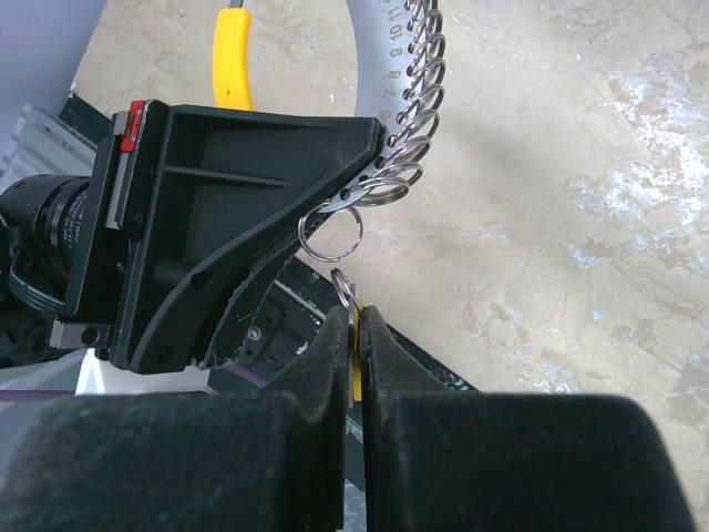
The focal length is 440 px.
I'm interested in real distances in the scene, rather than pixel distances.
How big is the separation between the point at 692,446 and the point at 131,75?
2.068 feet

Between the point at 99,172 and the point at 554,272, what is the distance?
0.325 meters

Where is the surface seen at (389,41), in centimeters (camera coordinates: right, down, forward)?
(0.9, -7.4, 13.9)

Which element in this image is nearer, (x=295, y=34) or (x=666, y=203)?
(x=666, y=203)

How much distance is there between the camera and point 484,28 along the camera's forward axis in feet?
1.183

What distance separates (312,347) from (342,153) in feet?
0.230

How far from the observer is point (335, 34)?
39.8 cm

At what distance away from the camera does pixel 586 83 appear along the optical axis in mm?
341

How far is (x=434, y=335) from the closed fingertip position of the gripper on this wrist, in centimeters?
25.1

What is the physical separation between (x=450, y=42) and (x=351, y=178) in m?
0.285

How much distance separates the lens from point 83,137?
498mm

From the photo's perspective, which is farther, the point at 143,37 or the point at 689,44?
the point at 143,37

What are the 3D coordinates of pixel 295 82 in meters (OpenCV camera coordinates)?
(-0.063, -0.180, 0.412)

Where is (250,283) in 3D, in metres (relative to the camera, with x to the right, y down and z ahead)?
(-0.045, 0.005, 0.177)

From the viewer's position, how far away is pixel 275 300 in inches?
16.86

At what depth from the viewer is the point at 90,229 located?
0.518 ft

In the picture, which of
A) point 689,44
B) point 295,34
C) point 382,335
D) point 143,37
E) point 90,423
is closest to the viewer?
point 90,423

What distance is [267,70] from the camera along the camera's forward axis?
420 millimetres

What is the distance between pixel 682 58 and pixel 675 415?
10.76 inches

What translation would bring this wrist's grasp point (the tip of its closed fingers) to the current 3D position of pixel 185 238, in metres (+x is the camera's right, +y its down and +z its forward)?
(-0.067, -0.029, 0.017)

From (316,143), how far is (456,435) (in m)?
0.131

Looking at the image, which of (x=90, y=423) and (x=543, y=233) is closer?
(x=90, y=423)

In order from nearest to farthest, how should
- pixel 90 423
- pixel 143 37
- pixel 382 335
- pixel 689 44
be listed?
pixel 90 423 → pixel 382 335 → pixel 689 44 → pixel 143 37

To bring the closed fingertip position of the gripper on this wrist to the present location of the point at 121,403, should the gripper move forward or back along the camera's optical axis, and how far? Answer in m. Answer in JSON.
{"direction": "back", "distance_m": 0.115}

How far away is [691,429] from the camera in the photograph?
0.335 metres

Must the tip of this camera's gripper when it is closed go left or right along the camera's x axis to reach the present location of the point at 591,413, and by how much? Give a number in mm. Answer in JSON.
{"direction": "right", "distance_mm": 19}

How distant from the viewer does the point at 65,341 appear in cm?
15.3
